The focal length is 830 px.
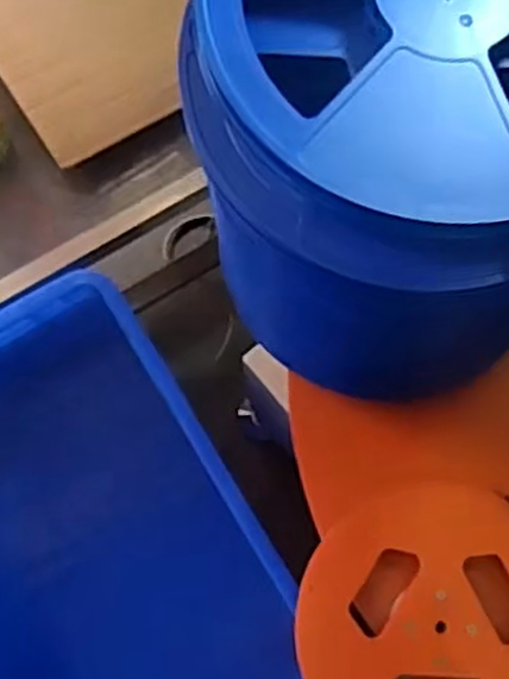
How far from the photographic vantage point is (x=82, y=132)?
0.979m

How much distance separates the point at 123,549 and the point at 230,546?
0.155m

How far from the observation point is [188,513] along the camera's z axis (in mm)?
1210

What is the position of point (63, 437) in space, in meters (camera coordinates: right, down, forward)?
(-0.272, 0.143, 1.191)

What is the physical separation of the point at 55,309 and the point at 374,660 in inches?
19.62

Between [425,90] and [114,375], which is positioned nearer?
[425,90]

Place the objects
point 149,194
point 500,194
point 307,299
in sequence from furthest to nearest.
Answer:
point 149,194
point 307,299
point 500,194

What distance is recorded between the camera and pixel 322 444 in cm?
81.6

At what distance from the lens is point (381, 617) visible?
31.62 inches

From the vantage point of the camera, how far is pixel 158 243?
1.413m

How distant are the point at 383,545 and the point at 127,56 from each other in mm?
655

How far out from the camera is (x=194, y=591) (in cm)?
119.1

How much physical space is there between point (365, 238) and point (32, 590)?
829mm

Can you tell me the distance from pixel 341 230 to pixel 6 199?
22.27 inches

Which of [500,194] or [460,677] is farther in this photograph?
[460,677]

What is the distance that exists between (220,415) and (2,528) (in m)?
0.376

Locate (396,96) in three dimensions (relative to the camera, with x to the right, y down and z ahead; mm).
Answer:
(91, -152, 528)

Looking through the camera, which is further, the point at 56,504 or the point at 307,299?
the point at 56,504

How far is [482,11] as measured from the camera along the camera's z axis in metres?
0.534

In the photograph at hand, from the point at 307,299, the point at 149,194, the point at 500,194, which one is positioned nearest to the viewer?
the point at 500,194

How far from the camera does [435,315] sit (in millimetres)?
725

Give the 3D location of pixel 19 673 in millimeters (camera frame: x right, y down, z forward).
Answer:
(-317, 455, 1110)

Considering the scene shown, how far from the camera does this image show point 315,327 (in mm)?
761
